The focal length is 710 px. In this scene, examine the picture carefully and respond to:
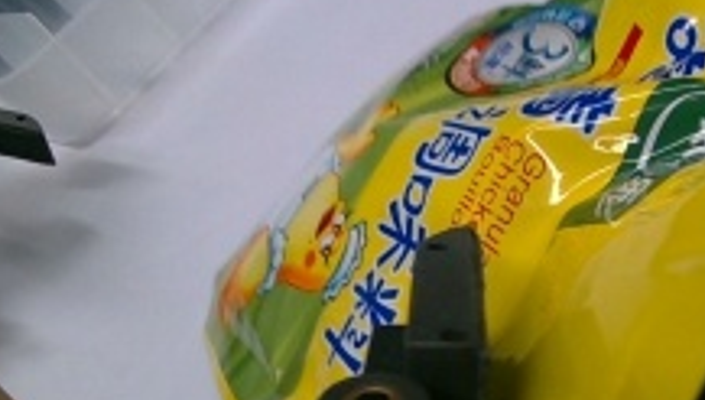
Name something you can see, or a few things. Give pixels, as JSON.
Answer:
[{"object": "pouch", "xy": [687, 173]}]

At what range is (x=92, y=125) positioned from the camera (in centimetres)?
40.8

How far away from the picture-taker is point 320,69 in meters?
0.321

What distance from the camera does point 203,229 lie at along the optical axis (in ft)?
0.930

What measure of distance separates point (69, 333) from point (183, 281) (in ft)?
0.175

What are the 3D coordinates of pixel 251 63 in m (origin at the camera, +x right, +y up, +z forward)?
(-0.048, 0.068, 0.367)

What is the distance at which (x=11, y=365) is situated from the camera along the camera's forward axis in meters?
0.290

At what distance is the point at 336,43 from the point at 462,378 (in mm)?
271

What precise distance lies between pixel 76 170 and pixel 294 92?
0.142m

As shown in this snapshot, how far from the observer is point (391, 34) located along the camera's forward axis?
307 mm

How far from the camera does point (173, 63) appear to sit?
0.426 m

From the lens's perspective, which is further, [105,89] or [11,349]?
[105,89]

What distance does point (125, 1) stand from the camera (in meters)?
0.398

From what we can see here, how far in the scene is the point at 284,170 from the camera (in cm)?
27.9

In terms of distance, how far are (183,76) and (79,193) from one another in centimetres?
8.3

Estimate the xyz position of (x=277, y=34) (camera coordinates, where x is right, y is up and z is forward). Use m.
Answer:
(-0.036, 0.084, 0.374)

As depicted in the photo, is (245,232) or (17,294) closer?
(245,232)

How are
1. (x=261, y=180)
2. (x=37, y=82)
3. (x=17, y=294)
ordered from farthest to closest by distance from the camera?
(x=37, y=82) → (x=17, y=294) → (x=261, y=180)
